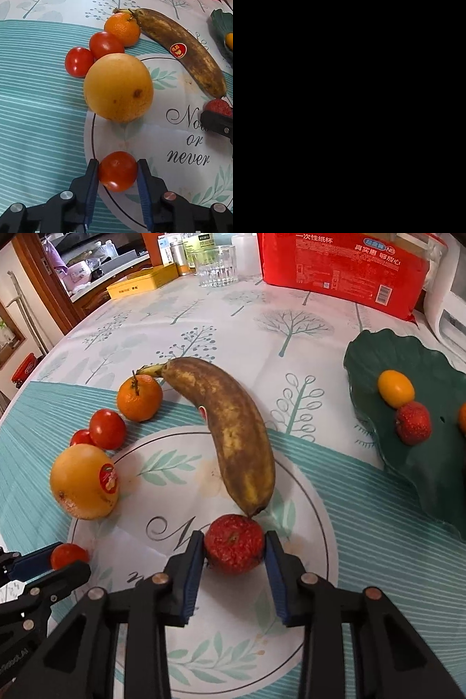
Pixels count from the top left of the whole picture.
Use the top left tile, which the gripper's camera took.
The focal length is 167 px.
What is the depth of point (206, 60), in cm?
15.3
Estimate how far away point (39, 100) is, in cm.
13.7
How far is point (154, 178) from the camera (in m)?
0.09
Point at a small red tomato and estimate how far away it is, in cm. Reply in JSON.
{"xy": [117, 175], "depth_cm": 10.6}
